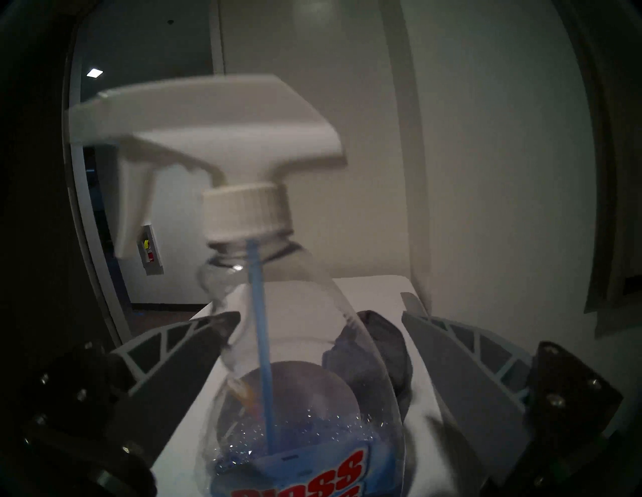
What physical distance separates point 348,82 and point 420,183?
1.181 ft

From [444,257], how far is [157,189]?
305.5 cm

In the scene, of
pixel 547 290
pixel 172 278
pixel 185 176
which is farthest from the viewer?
pixel 172 278

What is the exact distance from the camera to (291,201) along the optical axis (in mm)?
671

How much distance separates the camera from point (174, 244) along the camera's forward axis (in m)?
2.71

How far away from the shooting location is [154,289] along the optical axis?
3.04m

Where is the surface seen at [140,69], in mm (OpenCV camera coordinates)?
(-1734, -1739, 1883)

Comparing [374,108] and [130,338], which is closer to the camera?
[374,108]

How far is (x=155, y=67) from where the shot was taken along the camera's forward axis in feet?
6.32

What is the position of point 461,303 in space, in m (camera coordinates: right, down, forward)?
(0.225, 0.086, 0.372)

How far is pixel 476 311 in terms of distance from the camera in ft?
1.21

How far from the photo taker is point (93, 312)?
94.4 centimetres

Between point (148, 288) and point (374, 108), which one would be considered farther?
point (148, 288)

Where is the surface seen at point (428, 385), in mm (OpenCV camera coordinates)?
(121, 151, 254)

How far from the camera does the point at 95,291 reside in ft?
3.21

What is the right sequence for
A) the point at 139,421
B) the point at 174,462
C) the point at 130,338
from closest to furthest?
the point at 139,421
the point at 174,462
the point at 130,338

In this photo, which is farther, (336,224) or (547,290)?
(336,224)

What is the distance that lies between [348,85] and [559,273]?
591 mm

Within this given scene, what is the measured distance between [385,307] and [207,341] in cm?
40.2

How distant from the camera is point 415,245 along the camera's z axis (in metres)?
0.51

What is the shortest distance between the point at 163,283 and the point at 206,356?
3.50 meters

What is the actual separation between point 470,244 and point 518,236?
0.244 ft

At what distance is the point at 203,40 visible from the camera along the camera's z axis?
1707 millimetres
